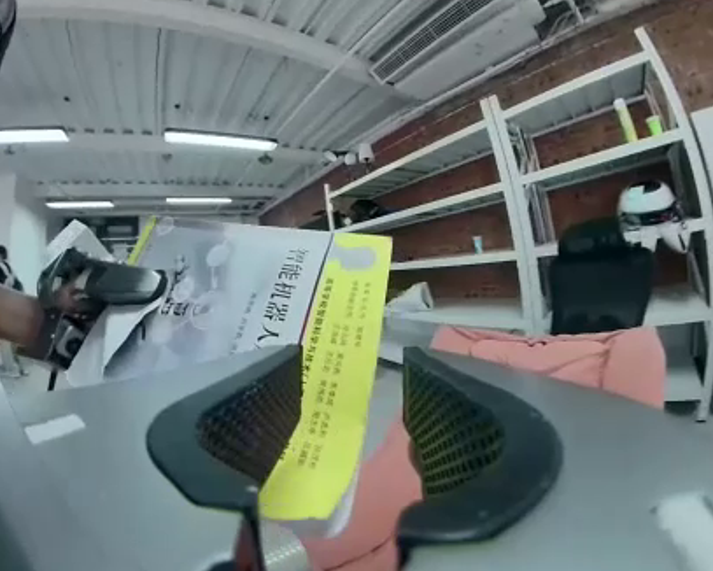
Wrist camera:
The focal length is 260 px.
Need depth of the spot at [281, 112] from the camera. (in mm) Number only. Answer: 2544
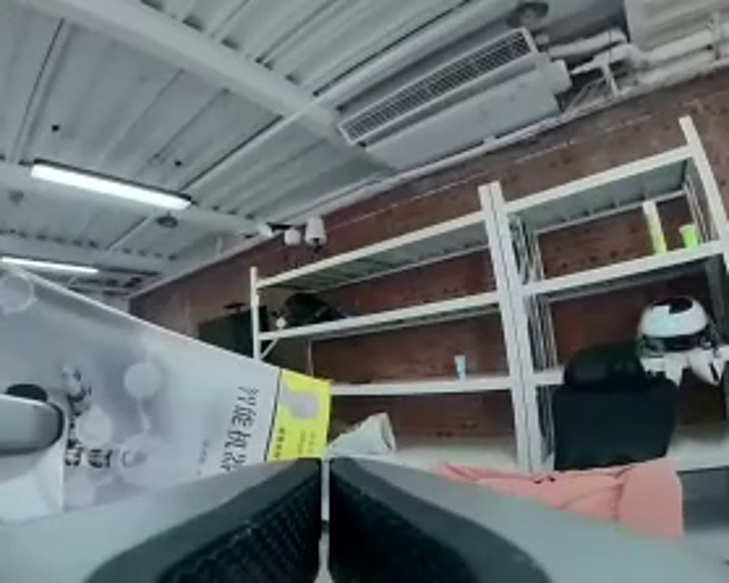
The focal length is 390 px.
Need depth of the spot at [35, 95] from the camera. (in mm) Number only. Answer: 1827
